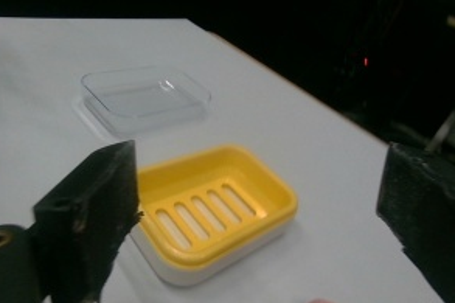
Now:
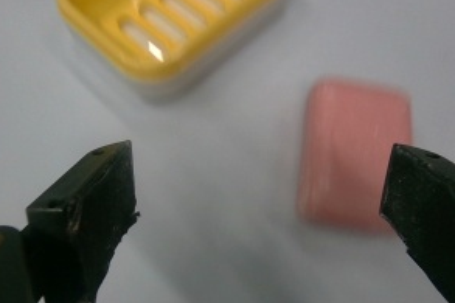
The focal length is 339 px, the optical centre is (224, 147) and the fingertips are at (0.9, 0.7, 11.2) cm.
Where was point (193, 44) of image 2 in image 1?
[215, 242]
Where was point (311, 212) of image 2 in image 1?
out of view
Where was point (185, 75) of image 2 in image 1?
[203, 269]
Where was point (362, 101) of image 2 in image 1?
out of view
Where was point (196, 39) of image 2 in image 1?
[218, 239]
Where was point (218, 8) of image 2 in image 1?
[237, 220]
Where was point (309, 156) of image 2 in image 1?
out of view
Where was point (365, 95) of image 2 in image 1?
out of view
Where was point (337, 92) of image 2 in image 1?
out of view
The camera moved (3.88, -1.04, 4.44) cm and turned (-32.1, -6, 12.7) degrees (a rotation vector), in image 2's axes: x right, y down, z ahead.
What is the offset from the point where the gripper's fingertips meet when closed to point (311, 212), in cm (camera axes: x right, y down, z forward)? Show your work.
Same point in image 1: out of view, so can't triangulate
Estimated depth ≈ 15.8 cm
Right of the camera = (x − centre x) × depth ÷ focal length = (311 − 224) × 15.8 ÷ 339 = 4.1 cm
Down from the camera = (y − centre y) × depth ÷ focal length = (212 − 147) × 15.8 ÷ 339 = 3.0 cm
Offset = (right, down, depth) − fingertips = (4.1, 3.0, 15.8) − (0.9, 0.7, 11.2) = (3.2, 2.3, 4.6) cm
Would closing now pinch that exact spot? no
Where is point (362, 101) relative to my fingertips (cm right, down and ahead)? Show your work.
Same point in image 1: out of view, so can't triangulate
Estimated depth ≈ 17.6 cm
Right of the camera = (x − centre x) × depth ÷ focal length = (362 − 224) × 17.6 ÷ 339 = 7.2 cm
Down from the camera = (y − centre y) × depth ÷ focal length = (101 − 147) × 17.6 ÷ 339 = -2.4 cm
Offset = (right, down, depth) − fingertips = (7.2, -2.4, 17.6) − (0.9, 0.7, 11.2) = (6.3, -3.1, 6.4) cm
Would closing now pinch that exact spot? no
